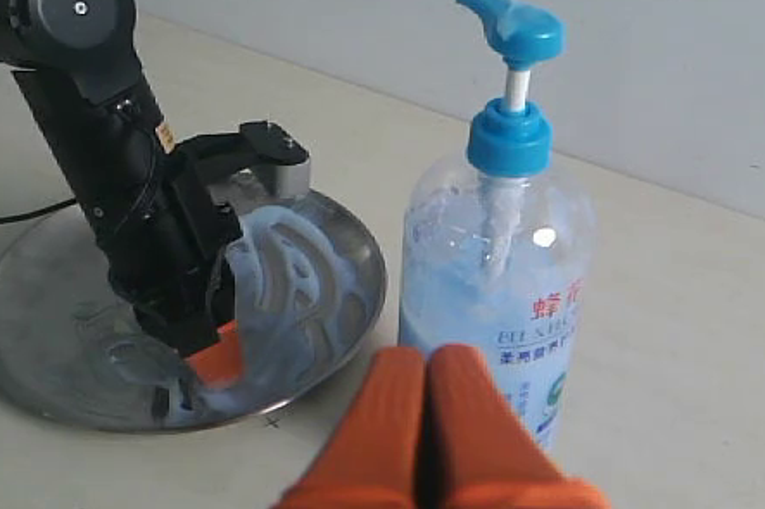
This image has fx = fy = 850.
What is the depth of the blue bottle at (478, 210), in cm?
39.5
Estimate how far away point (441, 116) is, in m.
0.823
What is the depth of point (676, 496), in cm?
47.1
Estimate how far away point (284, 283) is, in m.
0.602
